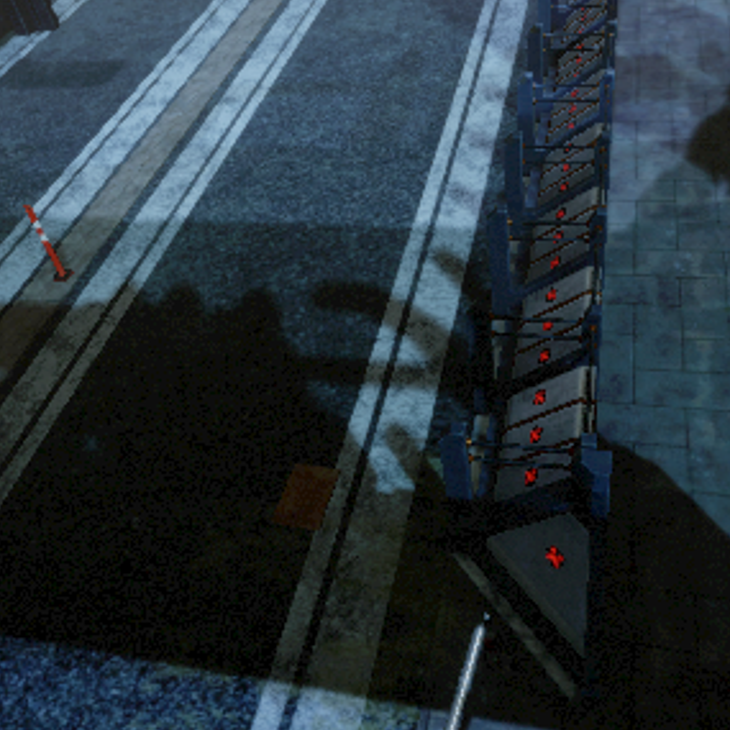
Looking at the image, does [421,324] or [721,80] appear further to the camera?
[721,80]

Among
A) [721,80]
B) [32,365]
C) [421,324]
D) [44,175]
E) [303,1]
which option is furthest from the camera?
[303,1]

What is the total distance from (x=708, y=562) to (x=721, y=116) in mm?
6112

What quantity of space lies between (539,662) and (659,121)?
6943 millimetres

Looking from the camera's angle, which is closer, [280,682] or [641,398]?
[280,682]

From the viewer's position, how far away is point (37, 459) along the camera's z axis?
7.52 meters

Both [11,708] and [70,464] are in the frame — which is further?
[70,464]

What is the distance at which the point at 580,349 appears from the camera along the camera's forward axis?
247 inches

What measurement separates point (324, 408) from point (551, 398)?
2112mm

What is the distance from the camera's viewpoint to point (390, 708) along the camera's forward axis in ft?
18.1

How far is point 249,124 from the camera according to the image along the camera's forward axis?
36.8ft

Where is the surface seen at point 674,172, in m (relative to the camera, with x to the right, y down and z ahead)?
(3.50, -2.18, 8.99)

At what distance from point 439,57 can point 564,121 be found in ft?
10.9

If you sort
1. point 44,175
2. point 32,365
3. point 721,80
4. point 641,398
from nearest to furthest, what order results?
1. point 641,398
2. point 32,365
3. point 721,80
4. point 44,175

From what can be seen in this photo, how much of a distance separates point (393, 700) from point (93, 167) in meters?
8.29

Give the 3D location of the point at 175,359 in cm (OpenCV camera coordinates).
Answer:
(-185, -8, 815)

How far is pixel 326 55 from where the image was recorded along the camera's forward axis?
1239cm

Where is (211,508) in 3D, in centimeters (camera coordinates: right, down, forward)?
(-124, 115, 684)

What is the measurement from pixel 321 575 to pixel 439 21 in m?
9.60

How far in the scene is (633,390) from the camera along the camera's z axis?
22.9 feet

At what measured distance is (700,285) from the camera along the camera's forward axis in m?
7.71

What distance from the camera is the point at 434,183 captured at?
9.56m

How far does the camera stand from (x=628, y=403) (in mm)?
6887
